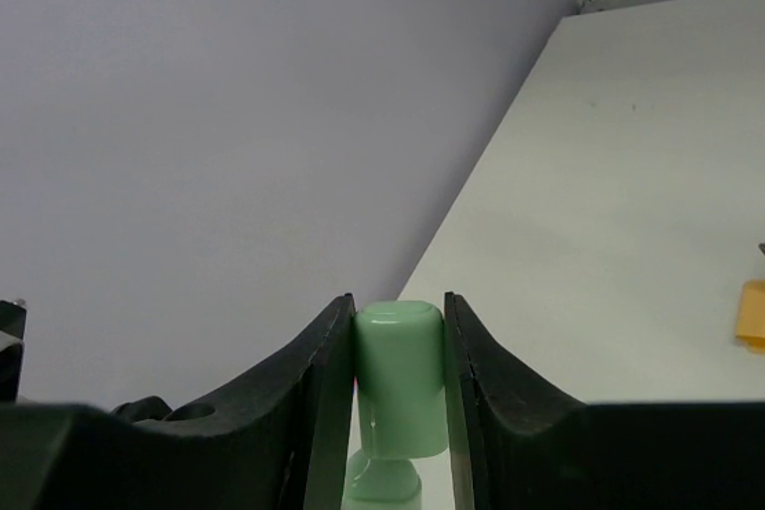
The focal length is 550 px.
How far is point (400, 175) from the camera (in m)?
0.645
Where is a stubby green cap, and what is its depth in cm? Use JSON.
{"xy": [400, 381], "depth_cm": 14.3}
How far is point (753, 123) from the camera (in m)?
0.430
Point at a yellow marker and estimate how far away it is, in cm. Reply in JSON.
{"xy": [758, 319], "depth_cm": 33.8}
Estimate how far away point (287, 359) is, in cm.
10.0
